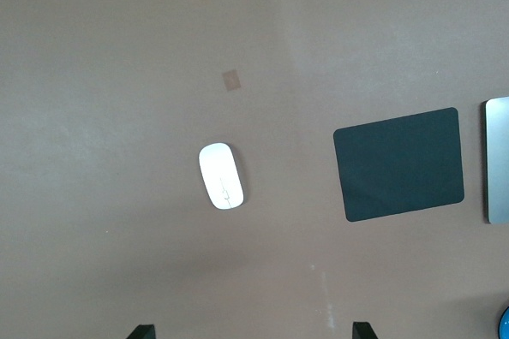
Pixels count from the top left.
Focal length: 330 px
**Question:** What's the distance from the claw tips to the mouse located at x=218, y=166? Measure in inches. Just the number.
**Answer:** 16.6

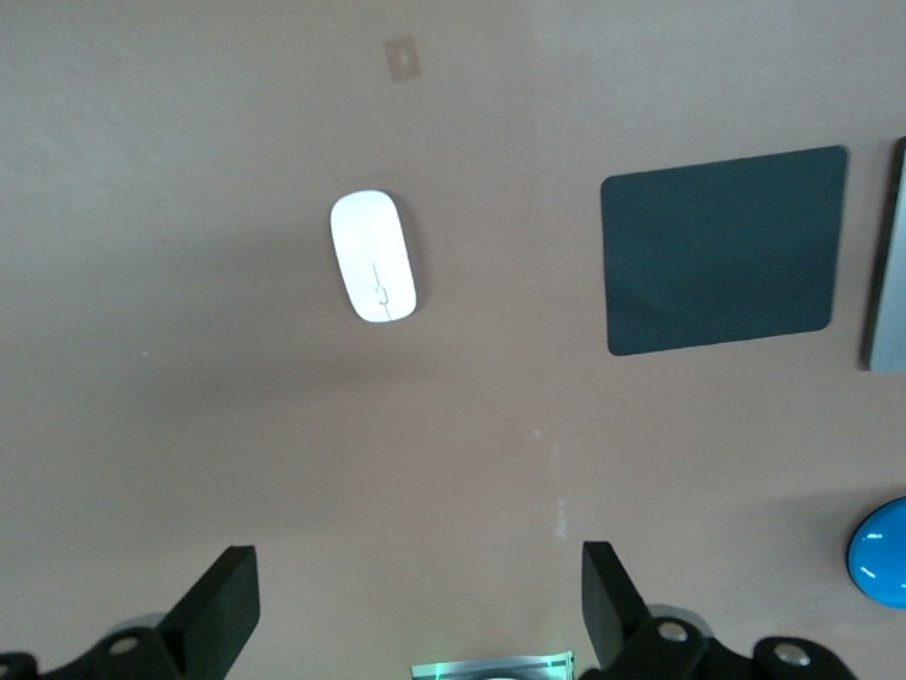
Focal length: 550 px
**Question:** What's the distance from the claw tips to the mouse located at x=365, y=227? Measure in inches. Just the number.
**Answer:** 13.4

